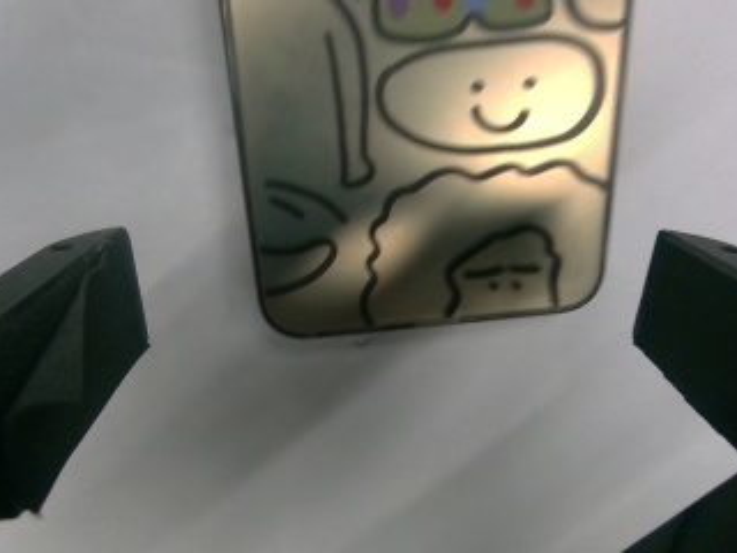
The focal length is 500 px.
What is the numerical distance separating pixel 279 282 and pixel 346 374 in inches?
1.34

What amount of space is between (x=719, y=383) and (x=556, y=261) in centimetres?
4.4

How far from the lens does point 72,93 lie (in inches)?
3.92

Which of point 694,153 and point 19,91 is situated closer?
point 19,91

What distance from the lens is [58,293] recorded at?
62mm

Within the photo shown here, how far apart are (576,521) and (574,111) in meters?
0.120

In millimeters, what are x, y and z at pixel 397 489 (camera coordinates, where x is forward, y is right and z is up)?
(139, 8, -59)

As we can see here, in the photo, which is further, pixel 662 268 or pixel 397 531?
pixel 397 531

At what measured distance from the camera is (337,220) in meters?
0.103

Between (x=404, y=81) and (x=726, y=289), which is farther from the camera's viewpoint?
(x=404, y=81)

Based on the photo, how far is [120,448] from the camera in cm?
12.5

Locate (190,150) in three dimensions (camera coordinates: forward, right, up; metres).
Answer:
(0.105, -0.038, 0.027)

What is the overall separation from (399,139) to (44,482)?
0.079m

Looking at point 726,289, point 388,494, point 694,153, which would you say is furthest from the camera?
point 388,494

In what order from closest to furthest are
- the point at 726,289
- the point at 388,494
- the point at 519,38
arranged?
the point at 726,289 < the point at 519,38 < the point at 388,494

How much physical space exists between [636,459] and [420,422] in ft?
0.222

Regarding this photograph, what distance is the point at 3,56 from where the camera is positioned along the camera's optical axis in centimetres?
9.6

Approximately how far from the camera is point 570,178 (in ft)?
0.345

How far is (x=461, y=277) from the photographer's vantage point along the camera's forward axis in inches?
4.32

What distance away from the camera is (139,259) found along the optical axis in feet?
0.365

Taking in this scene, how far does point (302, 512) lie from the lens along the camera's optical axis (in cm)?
13.8

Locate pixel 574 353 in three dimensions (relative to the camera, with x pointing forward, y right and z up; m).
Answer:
(0.132, 0.055, -0.020)

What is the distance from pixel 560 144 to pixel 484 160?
1.6cm
